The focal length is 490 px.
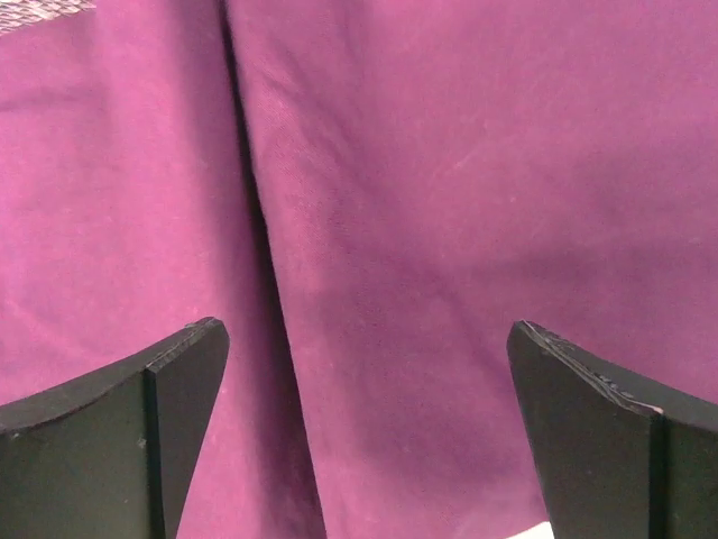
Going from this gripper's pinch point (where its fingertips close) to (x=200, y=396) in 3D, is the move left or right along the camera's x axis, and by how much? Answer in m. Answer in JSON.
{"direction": "left", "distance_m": 0.044}

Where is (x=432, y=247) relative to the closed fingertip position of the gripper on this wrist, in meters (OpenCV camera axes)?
(0.034, -0.029, 0.087)

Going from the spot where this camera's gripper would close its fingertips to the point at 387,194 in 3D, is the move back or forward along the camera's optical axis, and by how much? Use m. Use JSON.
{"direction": "forward", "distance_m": 0.089}

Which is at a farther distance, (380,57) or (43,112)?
(43,112)

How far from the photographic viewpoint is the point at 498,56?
0.222 metres

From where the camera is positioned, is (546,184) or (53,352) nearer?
(546,184)

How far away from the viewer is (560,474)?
0.356 feet

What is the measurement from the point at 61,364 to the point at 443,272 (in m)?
0.202

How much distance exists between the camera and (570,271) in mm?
226

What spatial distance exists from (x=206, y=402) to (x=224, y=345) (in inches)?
0.83

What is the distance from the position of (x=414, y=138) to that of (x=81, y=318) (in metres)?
0.195

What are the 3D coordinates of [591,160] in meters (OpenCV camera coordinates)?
(0.107, -0.050, 0.218)

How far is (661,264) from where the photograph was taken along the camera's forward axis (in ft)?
0.708

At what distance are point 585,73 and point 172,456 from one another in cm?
22.1

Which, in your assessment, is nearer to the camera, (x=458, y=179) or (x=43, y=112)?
(x=458, y=179)

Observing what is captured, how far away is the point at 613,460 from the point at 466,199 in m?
0.162

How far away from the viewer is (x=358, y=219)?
239 mm

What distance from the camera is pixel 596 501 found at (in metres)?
0.091

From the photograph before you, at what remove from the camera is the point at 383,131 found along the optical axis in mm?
236

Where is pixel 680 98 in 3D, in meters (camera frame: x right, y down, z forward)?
(0.143, -0.076, 0.209)

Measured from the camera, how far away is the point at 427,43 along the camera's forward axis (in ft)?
0.747

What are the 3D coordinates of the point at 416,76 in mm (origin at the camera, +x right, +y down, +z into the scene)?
(28, -92, 230)

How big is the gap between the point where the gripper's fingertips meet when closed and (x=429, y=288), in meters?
0.094

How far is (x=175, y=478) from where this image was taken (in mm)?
113

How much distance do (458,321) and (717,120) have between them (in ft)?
0.476
